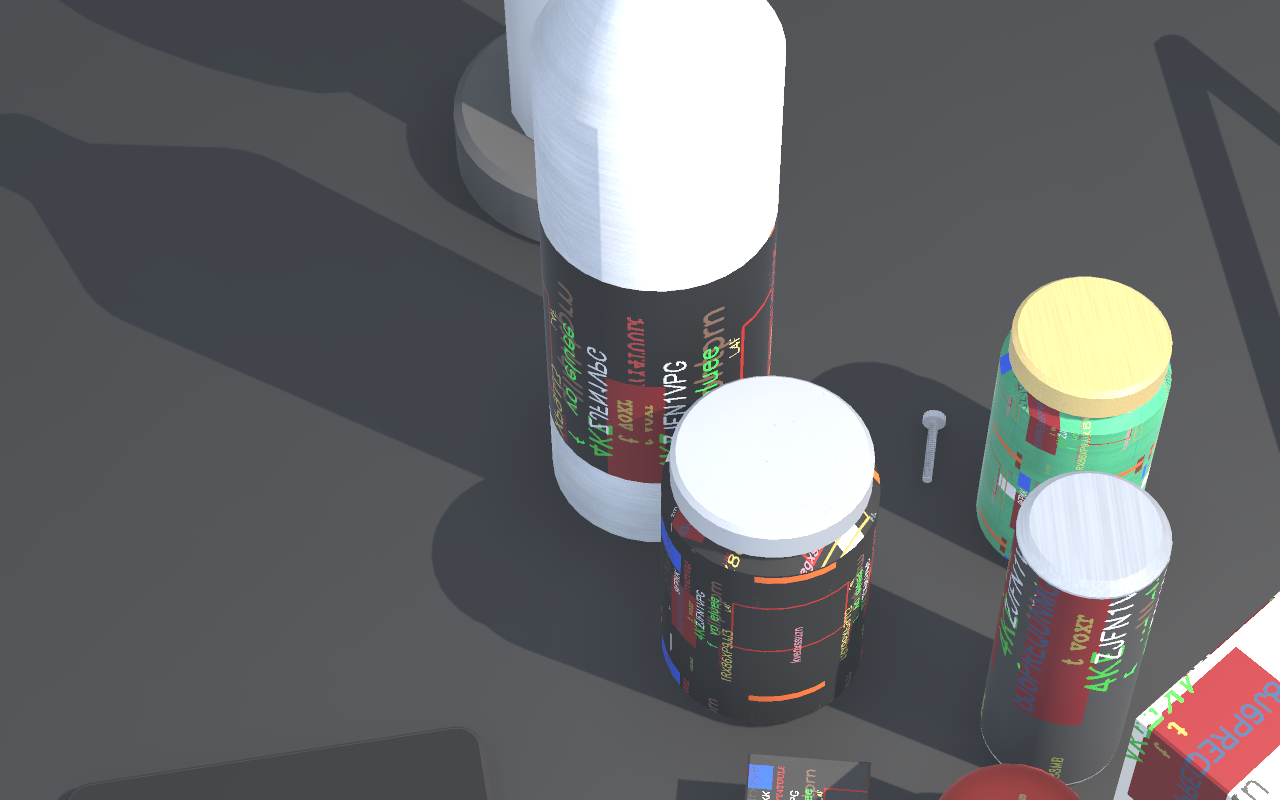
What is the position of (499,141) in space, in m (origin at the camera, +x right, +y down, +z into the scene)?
(-0.062, -0.114, 1.114)

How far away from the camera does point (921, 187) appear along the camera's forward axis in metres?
1.14

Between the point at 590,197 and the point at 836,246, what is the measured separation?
0.883 ft

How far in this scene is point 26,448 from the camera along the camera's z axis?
1055mm

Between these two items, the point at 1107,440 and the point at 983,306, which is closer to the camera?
the point at 1107,440

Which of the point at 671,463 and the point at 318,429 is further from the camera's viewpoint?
the point at 318,429

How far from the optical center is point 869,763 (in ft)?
3.01

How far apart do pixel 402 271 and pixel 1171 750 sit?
48.5 cm

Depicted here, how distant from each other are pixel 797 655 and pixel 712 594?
46 mm

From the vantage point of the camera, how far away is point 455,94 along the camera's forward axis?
113.8 cm

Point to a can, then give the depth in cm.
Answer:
(1074, 623), 86.3 cm

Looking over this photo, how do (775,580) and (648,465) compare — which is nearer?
(775,580)

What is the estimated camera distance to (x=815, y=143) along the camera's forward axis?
3.806ft

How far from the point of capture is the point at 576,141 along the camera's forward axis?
0.85 meters

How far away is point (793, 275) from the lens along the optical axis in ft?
3.64

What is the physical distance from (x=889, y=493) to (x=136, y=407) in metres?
0.32

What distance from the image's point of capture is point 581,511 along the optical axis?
3.377 ft

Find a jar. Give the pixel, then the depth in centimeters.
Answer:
(767,548), 87.8 centimeters

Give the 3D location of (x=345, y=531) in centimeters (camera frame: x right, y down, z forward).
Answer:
(-11.9, 5.3, 102.8)
